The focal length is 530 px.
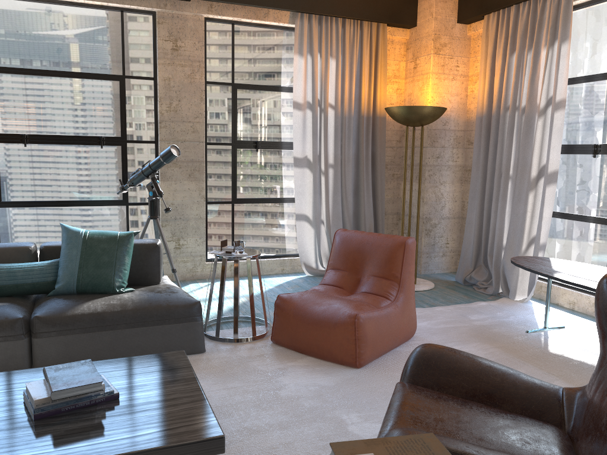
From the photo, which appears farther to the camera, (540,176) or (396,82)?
(396,82)

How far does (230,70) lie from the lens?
551 centimetres

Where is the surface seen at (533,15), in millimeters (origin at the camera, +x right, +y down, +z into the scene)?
(2126, -1956, 4853)

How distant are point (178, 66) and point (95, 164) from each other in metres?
1.27

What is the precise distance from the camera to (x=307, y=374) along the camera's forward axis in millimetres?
3207

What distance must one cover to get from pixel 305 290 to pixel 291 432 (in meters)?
2.75

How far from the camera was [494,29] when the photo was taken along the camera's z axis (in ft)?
17.4

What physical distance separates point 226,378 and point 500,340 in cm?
204

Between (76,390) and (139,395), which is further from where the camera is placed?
(139,395)

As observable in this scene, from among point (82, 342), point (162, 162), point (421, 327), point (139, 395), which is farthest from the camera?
point (162, 162)

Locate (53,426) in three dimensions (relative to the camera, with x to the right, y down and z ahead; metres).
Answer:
(-0.93, 0.74, 1.95)

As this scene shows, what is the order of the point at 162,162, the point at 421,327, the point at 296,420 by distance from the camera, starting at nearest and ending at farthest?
the point at 296,420 < the point at 421,327 < the point at 162,162

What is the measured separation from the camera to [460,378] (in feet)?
6.84

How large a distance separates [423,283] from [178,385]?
3.70 meters

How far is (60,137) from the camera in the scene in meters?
4.99

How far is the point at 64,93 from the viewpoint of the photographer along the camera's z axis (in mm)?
4963

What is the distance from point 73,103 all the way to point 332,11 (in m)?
2.79

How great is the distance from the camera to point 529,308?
4.69 m

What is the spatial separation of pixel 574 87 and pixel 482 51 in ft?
3.71

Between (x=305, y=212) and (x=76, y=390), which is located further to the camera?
(x=305, y=212)

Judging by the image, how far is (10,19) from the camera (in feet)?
15.5

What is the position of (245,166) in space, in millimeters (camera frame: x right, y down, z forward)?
(-634, -667, 5711)

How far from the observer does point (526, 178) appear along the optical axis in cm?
485
